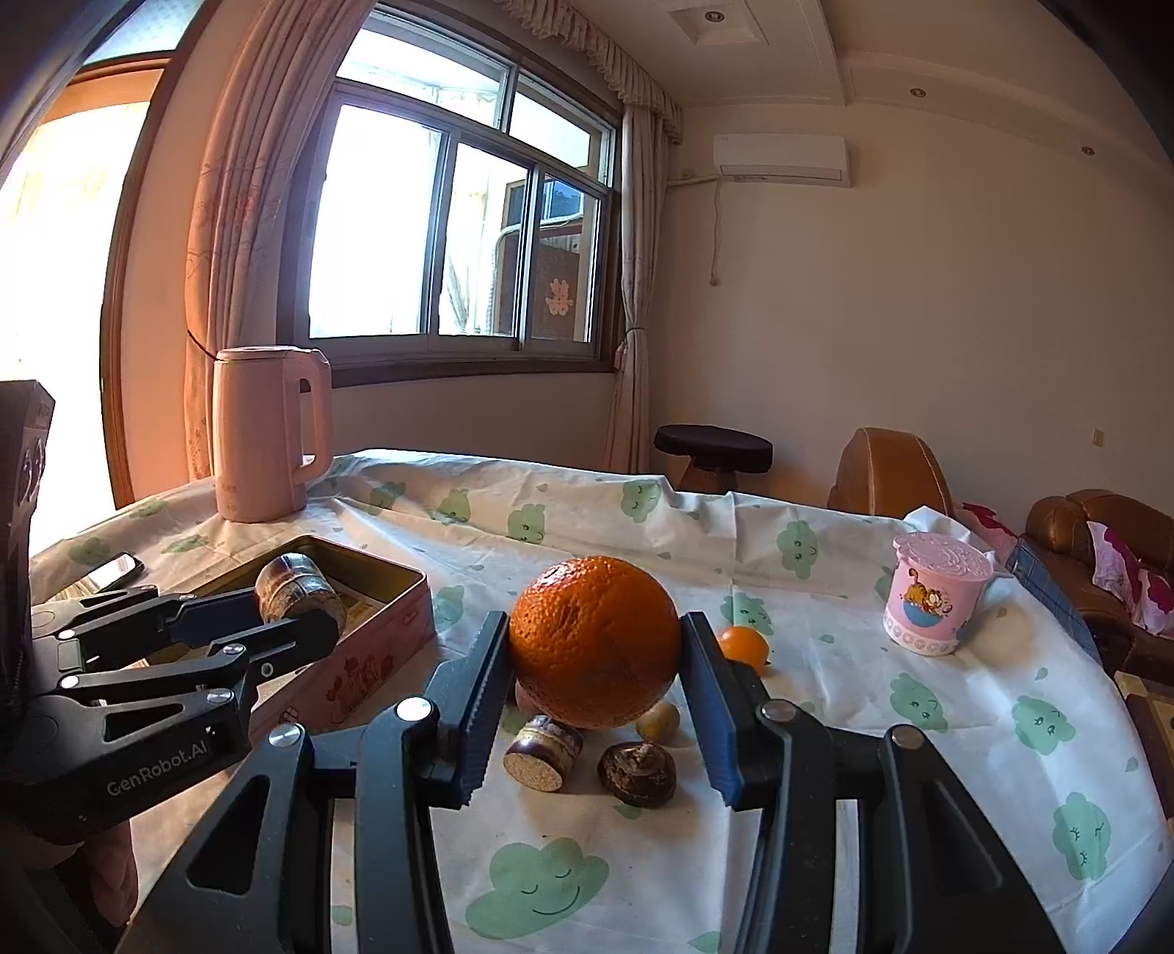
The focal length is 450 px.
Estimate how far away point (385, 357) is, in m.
1.339
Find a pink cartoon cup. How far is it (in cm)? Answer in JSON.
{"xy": [939, 577], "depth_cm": 28.1}
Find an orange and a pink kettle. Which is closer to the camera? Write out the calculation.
Orange: at (593, 627), depth: about 9.9 cm
Pink kettle: at (263, 472), depth: about 44.9 cm
Compare the depths: 9.9 < 44.9
Closer: orange
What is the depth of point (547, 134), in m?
1.748
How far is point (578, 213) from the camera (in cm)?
207.7
